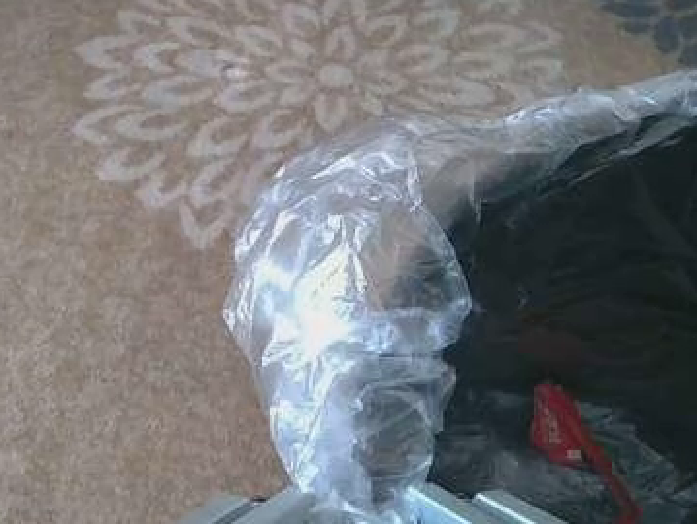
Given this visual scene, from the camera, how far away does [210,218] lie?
580mm

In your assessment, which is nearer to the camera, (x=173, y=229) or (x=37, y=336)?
(x=37, y=336)

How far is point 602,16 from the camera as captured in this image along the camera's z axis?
0.78 m

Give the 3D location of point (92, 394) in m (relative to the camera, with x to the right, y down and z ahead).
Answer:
(-0.168, 0.087, 0.488)

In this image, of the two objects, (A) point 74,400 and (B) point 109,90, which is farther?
(B) point 109,90

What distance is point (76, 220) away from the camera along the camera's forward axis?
56.6 cm

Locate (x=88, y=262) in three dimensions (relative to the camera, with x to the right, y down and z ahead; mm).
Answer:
(-189, 1, 546)

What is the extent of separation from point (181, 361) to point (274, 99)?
0.856 ft

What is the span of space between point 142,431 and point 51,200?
0.677 ft

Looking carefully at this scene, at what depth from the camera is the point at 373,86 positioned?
2.242 ft

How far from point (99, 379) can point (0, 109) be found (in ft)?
0.89

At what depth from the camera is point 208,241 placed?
56.8 centimetres

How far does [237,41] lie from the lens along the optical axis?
2.293 feet

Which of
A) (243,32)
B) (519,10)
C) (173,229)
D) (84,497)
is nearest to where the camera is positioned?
(84,497)

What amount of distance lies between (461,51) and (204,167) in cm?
27.3

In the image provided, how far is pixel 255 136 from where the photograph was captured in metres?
0.63

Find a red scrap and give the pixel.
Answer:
[564,427]

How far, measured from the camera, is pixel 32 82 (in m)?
0.64
